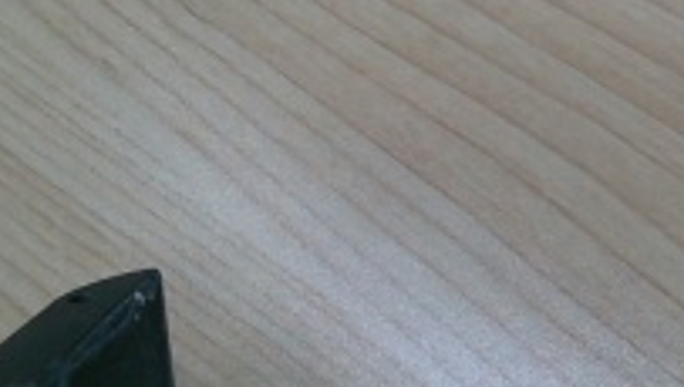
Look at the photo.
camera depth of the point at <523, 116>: 12.3 centimeters
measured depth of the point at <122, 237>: 11.8 centimeters
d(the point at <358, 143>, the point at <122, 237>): 4.0 centimeters
